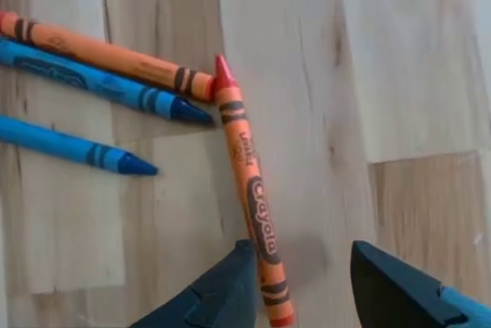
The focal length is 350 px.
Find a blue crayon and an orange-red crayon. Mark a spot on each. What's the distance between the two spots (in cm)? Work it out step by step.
Blue crayon: at (144, 98), depth ≈ 12.0 cm
Orange-red crayon: at (229, 96), depth ≈ 11.7 cm
Gap in the image plane ≈ 2.9 cm
Depth gap = 12.0 - 11.7 = 0.3 cm
Straight-line distance = √(gap in the image plane² + depth gap²) = √(2.9² + 0.3²) = 2.9 cm
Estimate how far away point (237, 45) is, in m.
0.13
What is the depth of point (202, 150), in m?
0.12
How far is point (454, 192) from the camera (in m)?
0.12
